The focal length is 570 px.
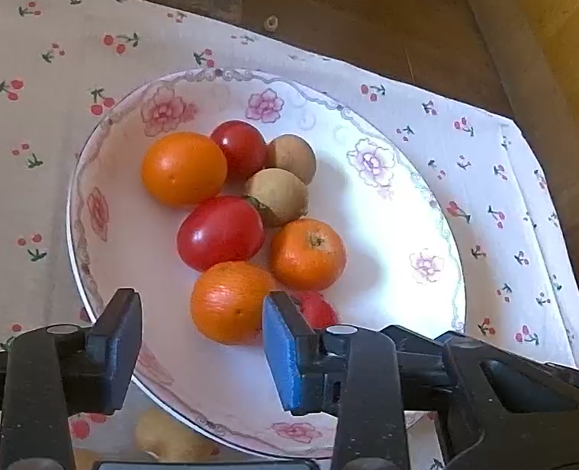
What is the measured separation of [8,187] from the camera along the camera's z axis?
224 millimetres

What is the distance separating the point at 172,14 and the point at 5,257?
0.180 metres

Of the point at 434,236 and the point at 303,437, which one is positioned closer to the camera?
the point at 303,437

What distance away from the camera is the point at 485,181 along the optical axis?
0.380m

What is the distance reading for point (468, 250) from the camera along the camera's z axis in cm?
33.9

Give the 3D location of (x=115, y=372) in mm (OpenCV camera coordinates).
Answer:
(-32, 27, 104)

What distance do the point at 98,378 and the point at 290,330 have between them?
0.042 m

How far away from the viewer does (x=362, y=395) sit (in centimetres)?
8.5

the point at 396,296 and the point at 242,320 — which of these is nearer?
the point at 242,320

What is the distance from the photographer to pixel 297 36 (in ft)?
2.575

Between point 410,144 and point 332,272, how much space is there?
14.7 cm

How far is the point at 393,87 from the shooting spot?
0.371 metres

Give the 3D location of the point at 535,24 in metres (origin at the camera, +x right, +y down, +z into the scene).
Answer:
(0.461, -0.366, 0.929)

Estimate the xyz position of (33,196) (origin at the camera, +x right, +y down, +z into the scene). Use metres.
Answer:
(-0.110, -0.015, 0.229)

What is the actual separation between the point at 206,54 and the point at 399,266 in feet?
0.515

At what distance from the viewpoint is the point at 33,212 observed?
0.225 m

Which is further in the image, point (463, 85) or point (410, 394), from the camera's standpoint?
point (463, 85)

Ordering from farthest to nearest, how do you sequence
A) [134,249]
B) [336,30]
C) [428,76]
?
[428,76], [336,30], [134,249]

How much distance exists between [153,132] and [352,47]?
0.655 m

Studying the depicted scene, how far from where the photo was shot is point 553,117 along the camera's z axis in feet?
2.884

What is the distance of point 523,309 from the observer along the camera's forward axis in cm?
33.6

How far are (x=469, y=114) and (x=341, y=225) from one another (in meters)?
0.176

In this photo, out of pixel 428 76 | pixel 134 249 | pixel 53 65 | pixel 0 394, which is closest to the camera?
pixel 0 394
